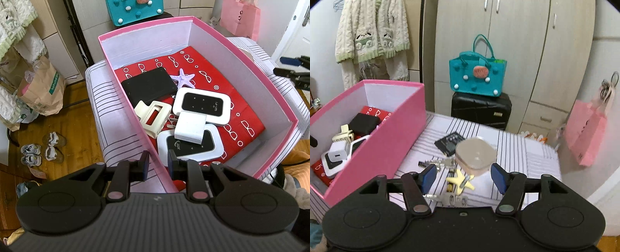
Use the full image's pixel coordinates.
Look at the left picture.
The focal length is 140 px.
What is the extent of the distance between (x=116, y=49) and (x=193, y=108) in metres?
0.180

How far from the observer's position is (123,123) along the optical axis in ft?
0.812

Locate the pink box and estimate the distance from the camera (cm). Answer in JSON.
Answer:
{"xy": [265, 83], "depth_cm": 17.8}

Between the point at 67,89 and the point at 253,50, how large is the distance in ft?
4.438

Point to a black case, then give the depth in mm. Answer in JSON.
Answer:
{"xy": [150, 85], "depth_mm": 250}

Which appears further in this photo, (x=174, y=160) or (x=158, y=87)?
(x=158, y=87)

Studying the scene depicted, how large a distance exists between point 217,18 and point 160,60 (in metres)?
1.065

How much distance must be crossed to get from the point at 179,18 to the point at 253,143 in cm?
28.3

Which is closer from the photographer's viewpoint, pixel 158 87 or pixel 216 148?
pixel 216 148

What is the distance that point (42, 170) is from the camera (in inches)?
31.23

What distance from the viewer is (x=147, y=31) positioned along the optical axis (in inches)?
9.52

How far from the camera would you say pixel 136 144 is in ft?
0.755

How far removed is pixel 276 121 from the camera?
0.589 feet

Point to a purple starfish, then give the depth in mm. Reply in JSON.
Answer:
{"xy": [183, 78], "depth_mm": 272}

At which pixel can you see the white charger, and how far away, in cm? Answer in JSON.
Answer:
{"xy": [191, 127], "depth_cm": 20.0}

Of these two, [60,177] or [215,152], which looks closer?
[215,152]

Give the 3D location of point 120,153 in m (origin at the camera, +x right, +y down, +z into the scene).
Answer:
(-0.058, 0.055, 0.226)

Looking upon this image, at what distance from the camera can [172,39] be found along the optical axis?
0.940 feet

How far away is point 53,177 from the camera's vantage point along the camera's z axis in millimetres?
780

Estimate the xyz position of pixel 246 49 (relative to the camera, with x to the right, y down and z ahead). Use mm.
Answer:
(306, -239, 380)

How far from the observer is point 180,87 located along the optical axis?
26.3cm
